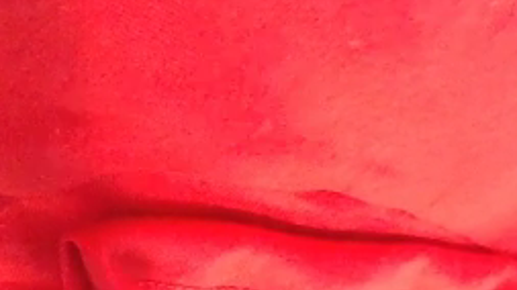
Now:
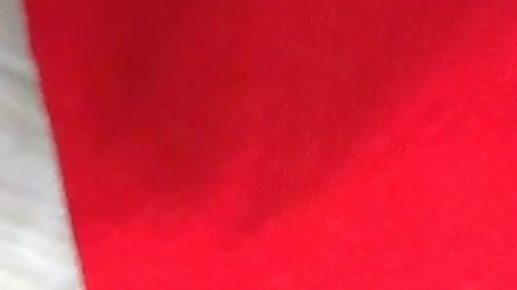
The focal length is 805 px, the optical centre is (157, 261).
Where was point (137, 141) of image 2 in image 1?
out of view
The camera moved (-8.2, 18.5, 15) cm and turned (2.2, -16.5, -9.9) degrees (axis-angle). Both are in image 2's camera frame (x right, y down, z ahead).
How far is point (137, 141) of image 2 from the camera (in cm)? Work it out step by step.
In image 1: out of view, so can't triangulate
Depth: about 15.2 cm
